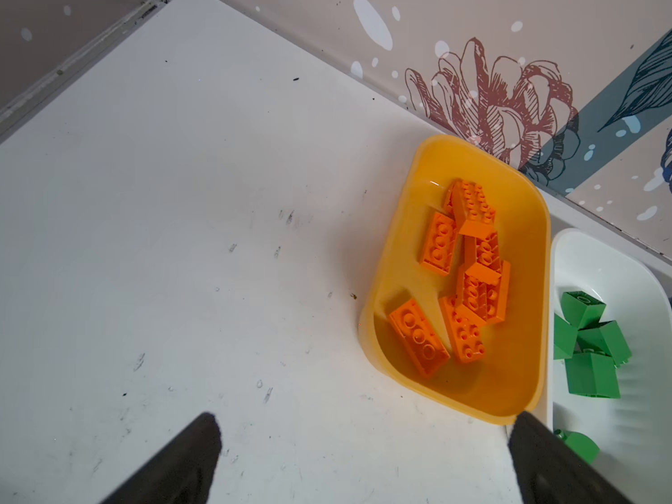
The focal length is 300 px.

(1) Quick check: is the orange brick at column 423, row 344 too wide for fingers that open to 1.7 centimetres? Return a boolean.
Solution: True
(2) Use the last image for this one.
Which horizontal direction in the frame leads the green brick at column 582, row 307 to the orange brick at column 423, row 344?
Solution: Left.
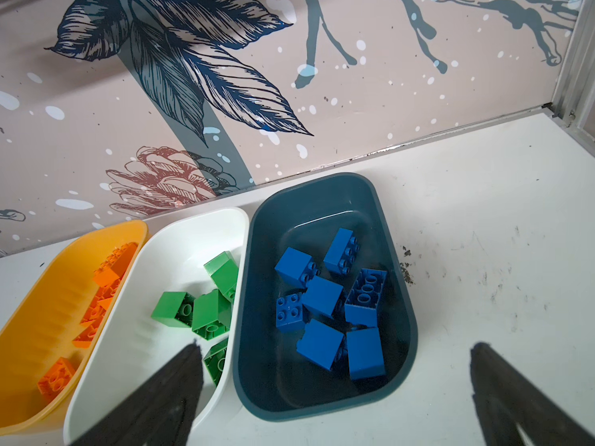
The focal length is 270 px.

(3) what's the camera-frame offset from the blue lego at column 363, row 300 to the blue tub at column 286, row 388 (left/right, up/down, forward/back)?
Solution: Left 7.8 centimetres, then down 8.3 centimetres, then back 0.2 centimetres.
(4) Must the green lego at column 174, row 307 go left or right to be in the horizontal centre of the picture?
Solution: Right.
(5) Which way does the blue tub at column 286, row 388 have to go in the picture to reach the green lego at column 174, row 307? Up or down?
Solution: Up.
